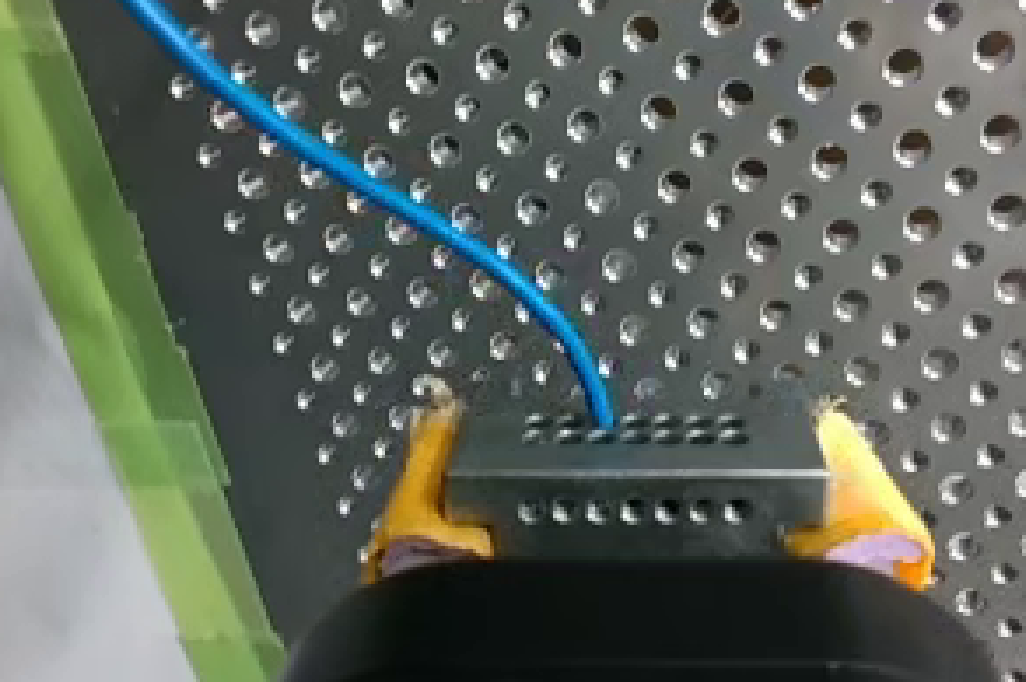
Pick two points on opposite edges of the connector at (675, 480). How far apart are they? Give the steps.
Real span ≈ 3.9 cm
Endpoints: (449, 489), (824, 475)
Span in pixels = √((824 − 449)² + (489 − 475)²) = 375 px
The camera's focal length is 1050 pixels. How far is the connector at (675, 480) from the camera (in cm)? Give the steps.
Depth = focal length × real span ÷ span in pixels = 1050 × 3.9 ÷ 375 = 10.9 cm
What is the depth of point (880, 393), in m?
0.290
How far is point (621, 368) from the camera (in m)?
0.306
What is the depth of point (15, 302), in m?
0.342
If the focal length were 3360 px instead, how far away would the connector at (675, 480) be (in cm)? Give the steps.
Depth = focal length × real span ÷ span in pixels = 3360 × 3.9 ÷ 375 = 34.9 cm
